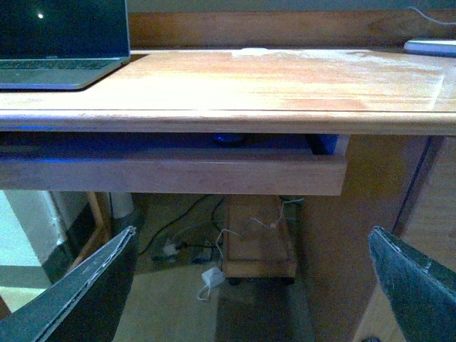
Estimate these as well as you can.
Relative to the gripper, is the pull-out tray at (172, 174) on the left?
(1) No
(2) Yes
(2) Yes
Looking down the gripper's axis, how far ahead of the tips is the pull-out tray at (172, 174)?
(1) 39 centimetres
(2) 23 centimetres
(2) 23 centimetres
